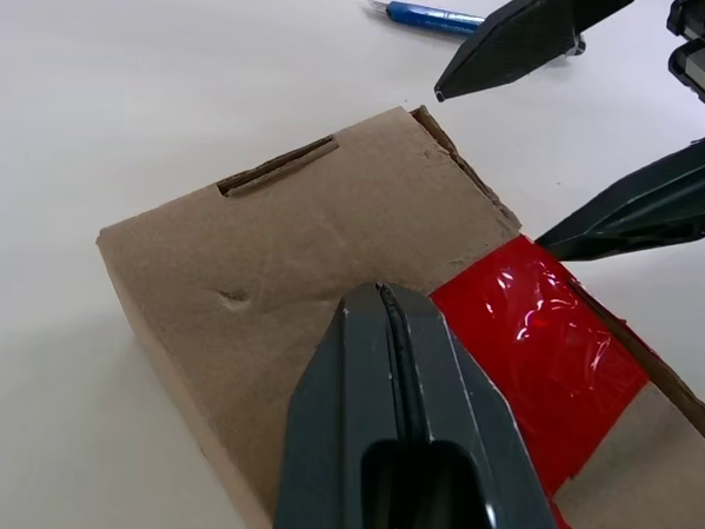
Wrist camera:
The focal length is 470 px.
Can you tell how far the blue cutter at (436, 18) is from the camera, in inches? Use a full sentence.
From the viewpoint of this photo, the blue cutter at (436, 18) is 9.2 inches away.
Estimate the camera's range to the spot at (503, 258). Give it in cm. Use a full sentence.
From the lens, the spot at (503, 258) is about 11.3 centimetres away.
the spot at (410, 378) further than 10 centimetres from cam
No.
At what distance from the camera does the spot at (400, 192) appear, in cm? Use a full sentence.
The spot at (400, 192) appears at a camera distance of 11.9 centimetres.
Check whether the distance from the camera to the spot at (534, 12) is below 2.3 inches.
No.
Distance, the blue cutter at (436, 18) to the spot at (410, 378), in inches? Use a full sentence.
As the crow flies, the blue cutter at (436, 18) to the spot at (410, 378) is 8.8 inches.
